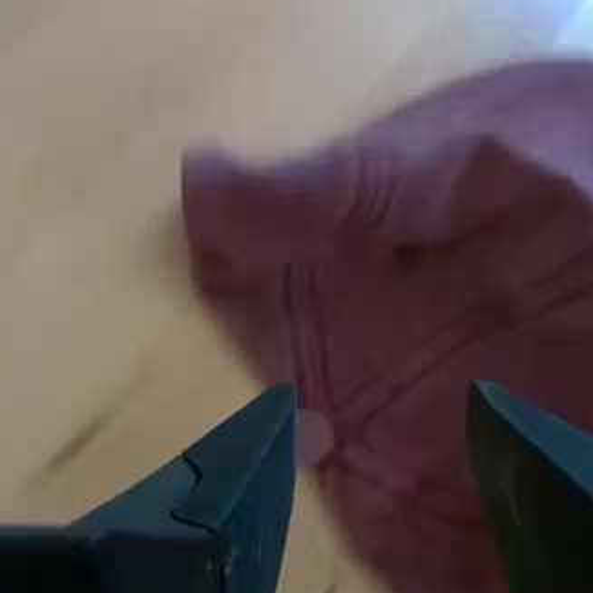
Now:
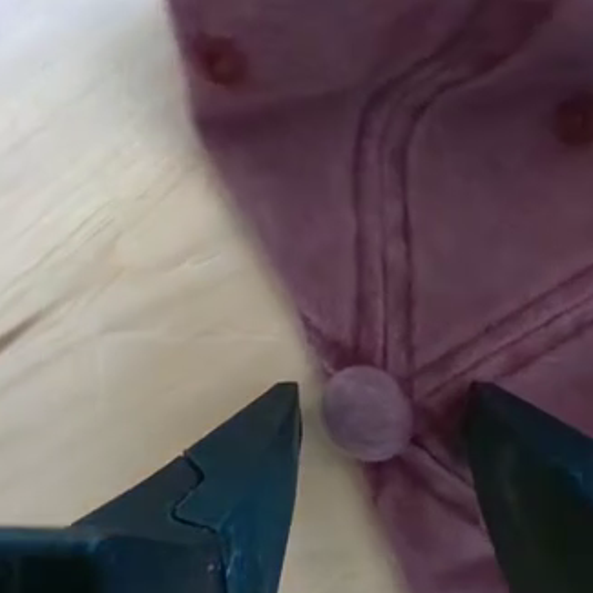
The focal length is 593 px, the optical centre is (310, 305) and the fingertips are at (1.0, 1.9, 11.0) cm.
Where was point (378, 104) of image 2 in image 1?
[294, 261]
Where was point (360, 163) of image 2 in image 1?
[289, 295]
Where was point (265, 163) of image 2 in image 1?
[236, 299]
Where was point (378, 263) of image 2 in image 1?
[305, 350]
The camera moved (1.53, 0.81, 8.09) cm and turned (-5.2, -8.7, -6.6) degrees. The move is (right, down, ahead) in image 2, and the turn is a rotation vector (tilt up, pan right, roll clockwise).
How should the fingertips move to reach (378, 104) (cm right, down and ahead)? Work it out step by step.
Match in image 1: (294, 261)
Lens distortion: small
Corrected for the turn = (294, 261) rotated by (5.2, 8.7, 6.6) degrees = (393, 209)
Shift in y = 209 − 104 = 105 px
Pixels from centre = 209 − 305 = -96 px
Depth = (focal length × move down − pixels from centre × move ahead) / shift = (593 × 0.81 − (-96) × 8.09) / 105 = (480.33 − (-776.64)) / 105 = 1256.97 / 105 = 12.0 cm
Right of the camera = (x − centre x) × depth / focal length = (378 − 310) × 12.0 / 593 = 1.4 cm
Down from the camera = (y − centre y) × depth / focal length = (104 − 305) × 12.0 / 593 = -4.1 cm
Offset = (right, down, depth) − fingertips = (1.4, -4.1, 12.0) − (1.0, 1.9, 11.0) = (0.4, -6.0, 1.0) cm
Between the fingers? no
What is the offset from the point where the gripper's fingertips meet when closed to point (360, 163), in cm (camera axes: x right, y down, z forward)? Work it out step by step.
Match in image 1: (289, 295)
Lens distortion: small
Corrected for the turn = (289, 295) rotated by (5.2, 8.7, 6.6) degrees = (384, 244)
Shift in y = 244 − 163 = 81 px
Pixels from centre = 244 − 305 = -61 px
Depth = (focal length × move down − pixels from centre × move ahead) / shift = (593 × 0.81 − (-61) × 8.09) / 81 = (480.33 − (-493.49)) / 81 = 973.82 / 81 = 12.0 cm
Right of the camera = (x − centre x) × depth / focal length = (360 − 310) × 12.0 / 593 = 1.0 cm
Down from the camera = (y − centre y) × depth / focal length = (163 − 305) × 12.0 / 593 = -2.9 cm
Offset = (right, down, depth) − fingertips = (1.0, -2.9, 12.0) − (1.0, 1.9, 11.0) = (0.0, -4.8, 1.0) cm
Between the fingers? no
